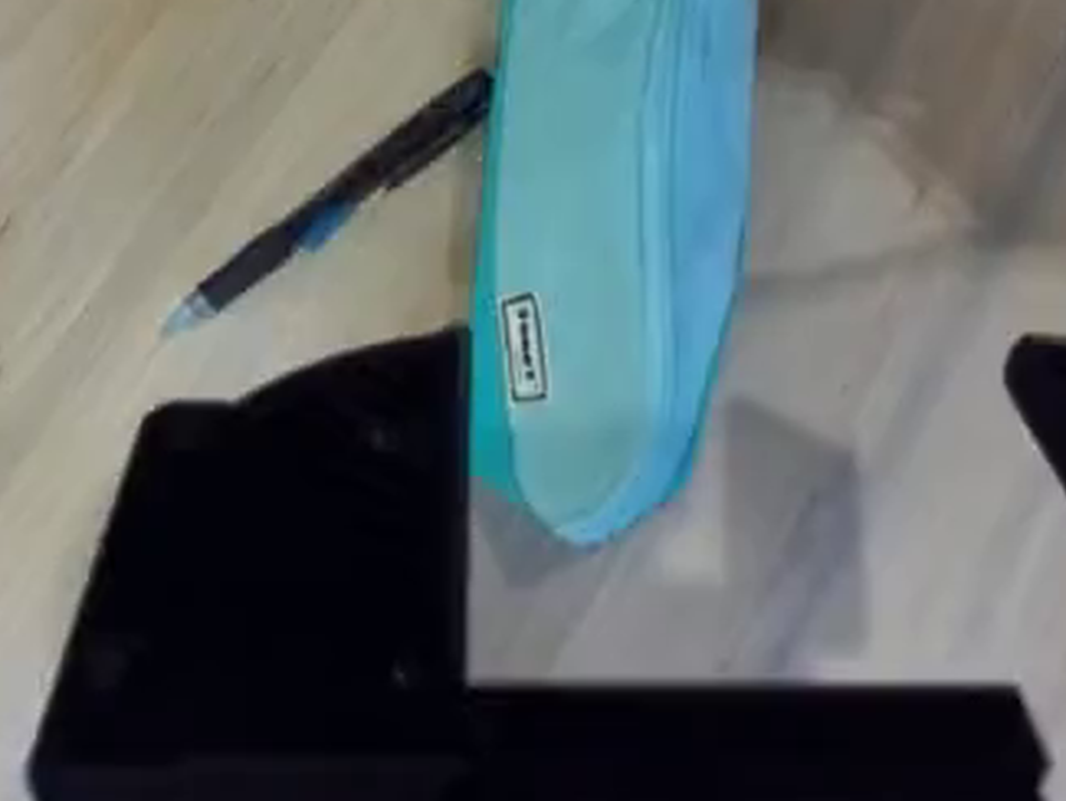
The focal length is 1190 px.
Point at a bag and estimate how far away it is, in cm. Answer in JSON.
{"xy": [608, 241], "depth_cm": 33.5}
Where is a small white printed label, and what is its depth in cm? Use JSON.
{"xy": [523, 306], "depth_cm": 36.5}
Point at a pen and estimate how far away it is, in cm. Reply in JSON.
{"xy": [441, 123], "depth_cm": 42.2}
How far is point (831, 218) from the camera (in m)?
0.429
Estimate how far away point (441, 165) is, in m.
0.427
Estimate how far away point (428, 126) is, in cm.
42.1
